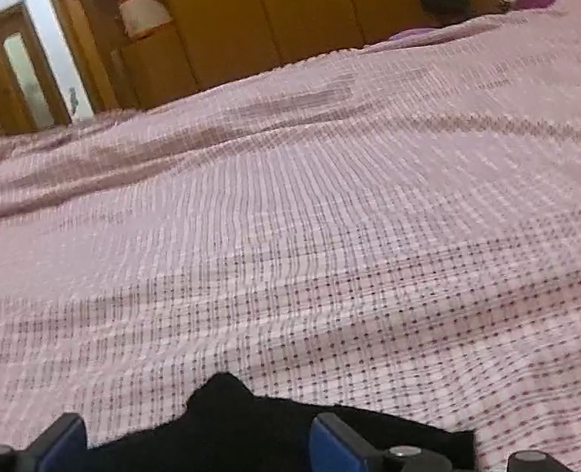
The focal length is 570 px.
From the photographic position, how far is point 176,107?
0.983m

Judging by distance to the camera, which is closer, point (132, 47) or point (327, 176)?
point (327, 176)

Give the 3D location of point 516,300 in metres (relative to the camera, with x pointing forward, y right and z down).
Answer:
(0.286, 0.121, 0.031)

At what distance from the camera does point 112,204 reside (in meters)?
0.710

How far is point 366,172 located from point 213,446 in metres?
0.357

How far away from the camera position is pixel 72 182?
0.850 m

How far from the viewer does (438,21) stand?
8.422ft

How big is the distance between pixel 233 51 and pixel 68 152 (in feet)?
6.188

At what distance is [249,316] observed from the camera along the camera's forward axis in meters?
0.356

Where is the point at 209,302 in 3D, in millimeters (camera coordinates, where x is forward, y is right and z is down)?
(383, -54, 45)

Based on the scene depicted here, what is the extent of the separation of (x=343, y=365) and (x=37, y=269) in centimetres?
39.3

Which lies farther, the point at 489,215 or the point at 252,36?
the point at 252,36

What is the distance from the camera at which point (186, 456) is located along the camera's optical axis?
0.824 ft

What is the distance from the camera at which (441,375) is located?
0.264 m

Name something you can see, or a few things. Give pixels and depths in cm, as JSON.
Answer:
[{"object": "open doorway", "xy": [5, 44], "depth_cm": 304.9}]

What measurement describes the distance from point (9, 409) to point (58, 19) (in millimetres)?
3246

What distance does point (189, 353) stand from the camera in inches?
13.04

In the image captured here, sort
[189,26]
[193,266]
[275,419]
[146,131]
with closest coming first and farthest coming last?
1. [275,419]
2. [193,266]
3. [146,131]
4. [189,26]
